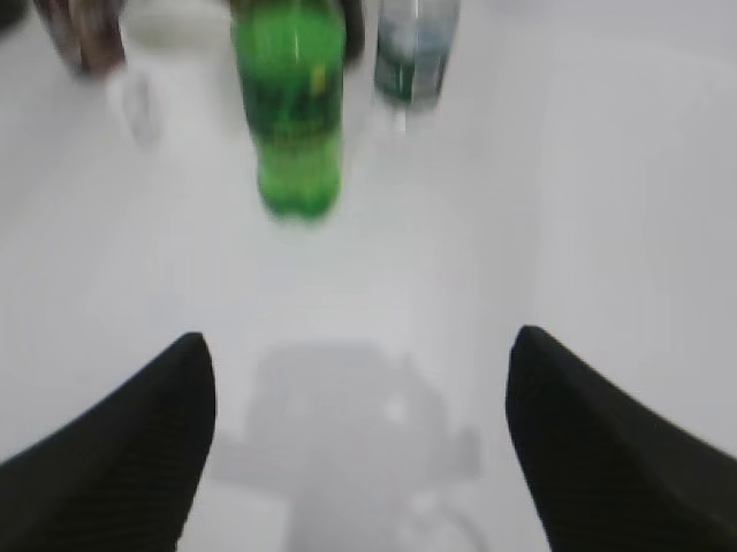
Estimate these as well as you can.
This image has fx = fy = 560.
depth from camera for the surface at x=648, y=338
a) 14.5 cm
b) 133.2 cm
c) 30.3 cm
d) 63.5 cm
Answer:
c) 30.3 cm
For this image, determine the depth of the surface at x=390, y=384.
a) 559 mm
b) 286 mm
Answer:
b) 286 mm
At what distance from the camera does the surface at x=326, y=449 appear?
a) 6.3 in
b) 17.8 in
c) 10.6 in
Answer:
c) 10.6 in
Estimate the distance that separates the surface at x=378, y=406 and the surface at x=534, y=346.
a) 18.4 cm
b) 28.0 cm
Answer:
a) 18.4 cm
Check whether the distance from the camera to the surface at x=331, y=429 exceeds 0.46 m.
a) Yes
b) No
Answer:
b) No
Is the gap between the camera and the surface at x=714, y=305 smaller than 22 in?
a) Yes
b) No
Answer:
a) Yes
